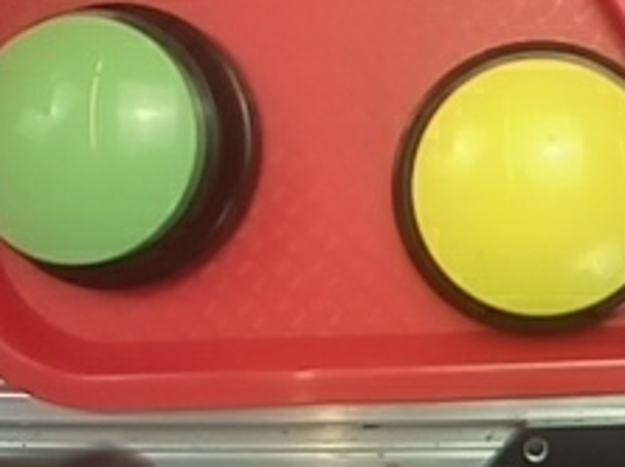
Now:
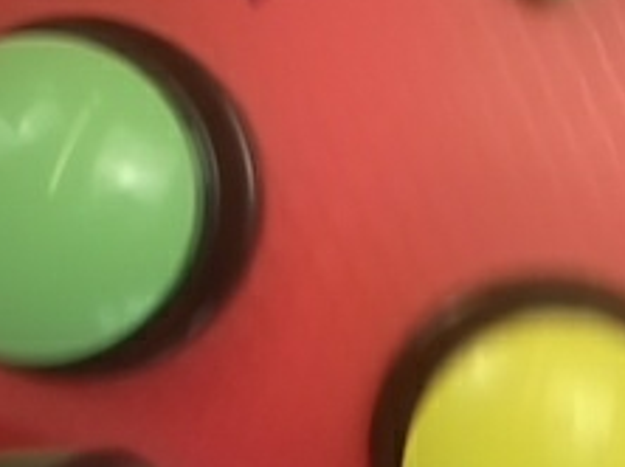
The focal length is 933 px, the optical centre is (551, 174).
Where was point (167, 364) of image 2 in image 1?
[233, 245]
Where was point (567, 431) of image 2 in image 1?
[531, 148]
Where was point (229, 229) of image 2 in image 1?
[231, 114]
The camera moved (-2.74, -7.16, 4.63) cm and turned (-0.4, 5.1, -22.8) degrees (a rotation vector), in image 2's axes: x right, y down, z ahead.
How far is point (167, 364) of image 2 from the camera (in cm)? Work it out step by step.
Match in image 1: (233, 245)
Lens distortion: small
Corrected for the turn = (233, 245) rotated by (0.4, -5.1, 22.8) degrees = (138, 91)
Shift in y = 91 − 364 = -273 px
Pixels from centre = 91 − 174 = -83 px
Depth = (focal length × move down − pixels from centre × move ahead) ÷ shift = (933 × (-7.16) − (-83) × 4.63) ÷ (-273) = (-6680.28 − (-384.29)) ÷ (-273) = -6295.99 ÷ (-273) = 23.1 cm
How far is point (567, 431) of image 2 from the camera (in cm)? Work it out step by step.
Match in image 1: (531, 148)
Lens distortion: small
Corrected for the turn = (531, 148) rotated by (0.4, -5.1, 22.8) degrees = (463, 119)
Shift in y = 119 − 431 = -312 px
Pixels from centre = 119 − 174 = -55 px
Depth = (focal length × move down − pixels from centre × move ahead) ÷ shift = (933 × (-7.16) − (-55) × 4.63) ÷ (-312) = (-6680.28 − (-254.65)) ÷ (-312) = -6425.63 ÷ (-312) = 20.6 cm
